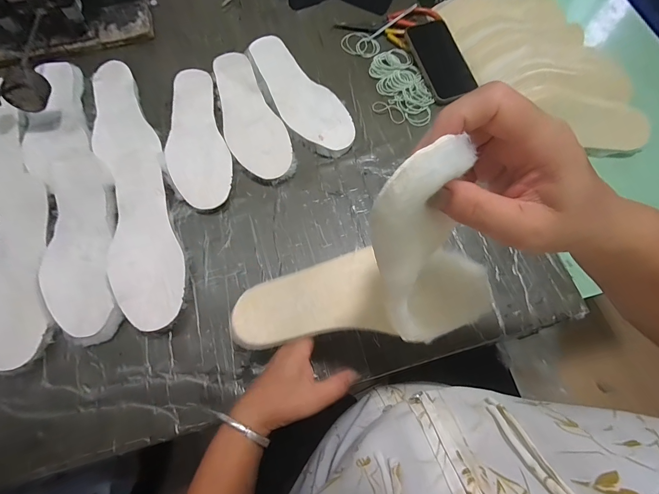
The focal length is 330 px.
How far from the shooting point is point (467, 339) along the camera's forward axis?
1.349 feet

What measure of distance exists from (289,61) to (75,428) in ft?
1.982

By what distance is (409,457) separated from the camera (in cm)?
23.5

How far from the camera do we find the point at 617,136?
1.750ft

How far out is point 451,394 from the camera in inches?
10.87

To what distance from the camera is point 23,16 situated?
568 millimetres

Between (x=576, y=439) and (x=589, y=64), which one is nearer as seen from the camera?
(x=576, y=439)

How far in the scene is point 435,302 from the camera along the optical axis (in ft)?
1.001

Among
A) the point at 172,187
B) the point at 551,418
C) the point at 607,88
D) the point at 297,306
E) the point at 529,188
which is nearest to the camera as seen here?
the point at 529,188

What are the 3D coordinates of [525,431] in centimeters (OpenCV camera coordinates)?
(13.6, 12.8, 22.5)

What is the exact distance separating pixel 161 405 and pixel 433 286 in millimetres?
342

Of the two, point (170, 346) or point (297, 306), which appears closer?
point (297, 306)

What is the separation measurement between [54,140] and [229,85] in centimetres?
28.7

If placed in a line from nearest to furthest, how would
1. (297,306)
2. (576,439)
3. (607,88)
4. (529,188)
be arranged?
(529,188), (576,439), (297,306), (607,88)

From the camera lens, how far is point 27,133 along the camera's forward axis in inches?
20.66

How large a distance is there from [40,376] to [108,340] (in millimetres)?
85

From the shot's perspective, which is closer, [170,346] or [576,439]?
[576,439]

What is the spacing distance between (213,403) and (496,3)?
85.4 cm

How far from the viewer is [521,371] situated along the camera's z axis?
37.59 inches

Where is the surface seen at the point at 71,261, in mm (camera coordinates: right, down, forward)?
(-341, 19, 430)

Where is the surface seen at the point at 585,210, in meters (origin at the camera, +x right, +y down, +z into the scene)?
(0.137, -0.019, 0.174)

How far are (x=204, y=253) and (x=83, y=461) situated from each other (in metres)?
0.268

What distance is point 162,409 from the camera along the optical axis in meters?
0.383
